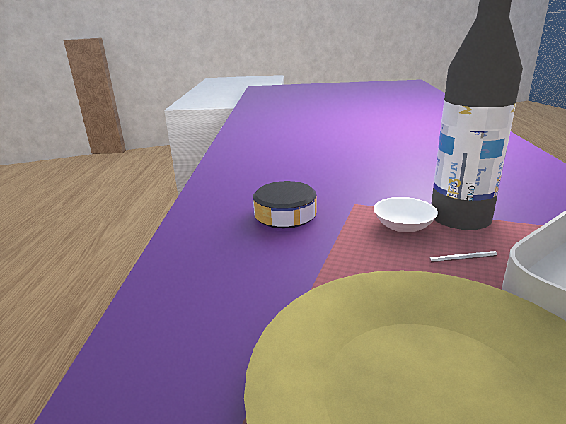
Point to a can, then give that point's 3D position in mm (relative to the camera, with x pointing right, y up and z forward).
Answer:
[285, 204], at (3, 9, 525)

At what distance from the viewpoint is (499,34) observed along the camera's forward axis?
0.43m

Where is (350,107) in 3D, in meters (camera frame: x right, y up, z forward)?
(0.187, 0.288, 1.161)

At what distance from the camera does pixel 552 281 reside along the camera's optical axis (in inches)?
16.22

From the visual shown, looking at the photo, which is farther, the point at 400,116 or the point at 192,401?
the point at 400,116

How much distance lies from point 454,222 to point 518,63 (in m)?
0.19

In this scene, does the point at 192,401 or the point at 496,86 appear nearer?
the point at 192,401

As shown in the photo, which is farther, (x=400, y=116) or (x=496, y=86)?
(x=400, y=116)

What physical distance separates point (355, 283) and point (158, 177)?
251.6 cm

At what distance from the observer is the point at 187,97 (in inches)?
59.80

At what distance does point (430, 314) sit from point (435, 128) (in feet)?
2.19

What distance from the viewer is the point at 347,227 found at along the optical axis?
0.54 metres

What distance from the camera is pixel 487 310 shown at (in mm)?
361

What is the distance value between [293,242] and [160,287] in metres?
0.16

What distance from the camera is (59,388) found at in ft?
1.06

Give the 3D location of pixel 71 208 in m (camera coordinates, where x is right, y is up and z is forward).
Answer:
(-1.183, 0.022, 2.345)

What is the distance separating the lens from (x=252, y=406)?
10.82 inches

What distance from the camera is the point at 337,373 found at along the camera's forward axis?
31.9cm

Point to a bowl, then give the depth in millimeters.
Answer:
[405, 213], 551 millimeters
